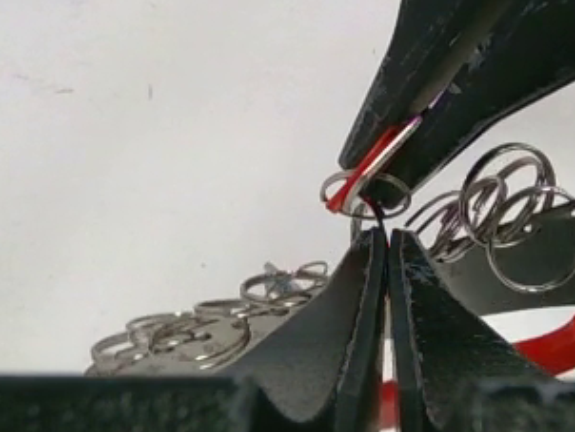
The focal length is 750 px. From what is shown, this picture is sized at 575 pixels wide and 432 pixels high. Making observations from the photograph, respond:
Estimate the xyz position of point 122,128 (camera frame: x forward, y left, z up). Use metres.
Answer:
(0.570, 0.119, 0.065)

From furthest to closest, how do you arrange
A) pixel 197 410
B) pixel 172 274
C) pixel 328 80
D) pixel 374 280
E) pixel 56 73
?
pixel 56 73, pixel 328 80, pixel 172 274, pixel 374 280, pixel 197 410

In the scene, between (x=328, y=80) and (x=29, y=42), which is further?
(x=29, y=42)

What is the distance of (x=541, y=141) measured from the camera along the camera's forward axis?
50.5 cm

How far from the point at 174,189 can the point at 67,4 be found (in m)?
0.23

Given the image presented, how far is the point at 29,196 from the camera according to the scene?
0.55 m

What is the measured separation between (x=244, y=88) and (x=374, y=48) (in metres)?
0.10

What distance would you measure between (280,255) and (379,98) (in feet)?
1.19

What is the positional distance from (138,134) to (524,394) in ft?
1.80

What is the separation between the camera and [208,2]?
24.83 inches

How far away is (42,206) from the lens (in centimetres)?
54.3

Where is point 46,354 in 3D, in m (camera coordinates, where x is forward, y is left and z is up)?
(0.481, 0.143, -0.083)

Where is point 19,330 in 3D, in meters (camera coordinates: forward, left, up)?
(0.493, 0.163, -0.069)

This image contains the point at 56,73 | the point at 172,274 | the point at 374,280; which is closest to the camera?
the point at 374,280

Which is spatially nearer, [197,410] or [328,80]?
[197,410]

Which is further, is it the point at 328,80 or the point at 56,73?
the point at 56,73

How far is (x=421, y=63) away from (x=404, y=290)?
0.04 metres

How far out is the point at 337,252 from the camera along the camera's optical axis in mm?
485

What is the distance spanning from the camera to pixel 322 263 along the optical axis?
465 millimetres

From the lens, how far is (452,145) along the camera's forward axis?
0.424ft

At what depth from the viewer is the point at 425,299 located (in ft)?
0.34

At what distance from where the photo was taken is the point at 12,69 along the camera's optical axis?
0.62 m

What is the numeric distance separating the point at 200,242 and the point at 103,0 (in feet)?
0.88
